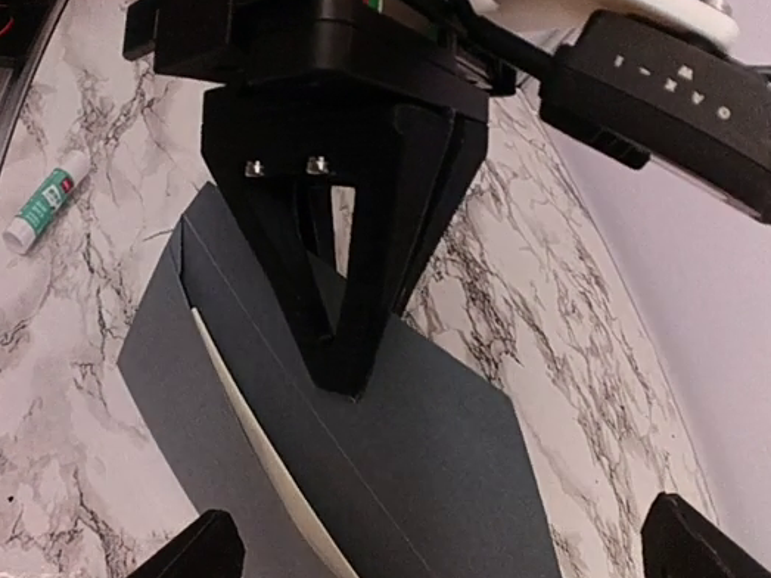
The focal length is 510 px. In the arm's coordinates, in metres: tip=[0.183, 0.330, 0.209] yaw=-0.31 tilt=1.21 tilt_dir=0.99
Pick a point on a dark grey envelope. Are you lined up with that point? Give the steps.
Dark grey envelope: pixel (414, 472)
Going straight down, the gripper lands at: (214, 576)
Error right in the picture ≈ 0.015 m
Error up in the picture ≈ 0.025 m
Picture right, in the arm's axes = (cos(yaw), sin(yaw)) = (cos(-0.31), sin(-0.31)) = (0.952, -0.305)
Picture up, in the arm's axes = (-sin(yaw), cos(yaw)) = (0.305, 0.952)
Move = error right × picture right + error up × picture up = 0.015 × (0.952, -0.305) + 0.025 × (0.305, 0.952) = (0.022, 0.019) m
Goal = tip + move = (0.183, 0.330) + (0.022, 0.019) = (0.205, 0.349) m
Distance to move = √(0.022² + 0.019²) = 0.029 m
Lined up (within 0.02 m)? 0.029 ≥ 0.02, so no
